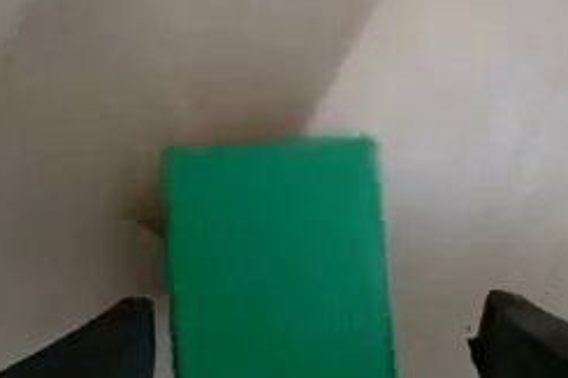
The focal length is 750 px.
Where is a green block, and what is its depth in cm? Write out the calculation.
Pixel: (277, 253)
Edge pixels: (173, 292), (386, 277)
Span in the image = sqrt((386 - 173)^2 + (292 - 277)^2) = 214 px
Physical span ≈ 2.7 cm
Distance = focal length * physical span / span in the image = 750 * 2.7 / 214 = 9.5 cm
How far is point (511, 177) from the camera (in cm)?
11.9
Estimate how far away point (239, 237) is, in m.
0.09
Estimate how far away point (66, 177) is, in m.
0.11
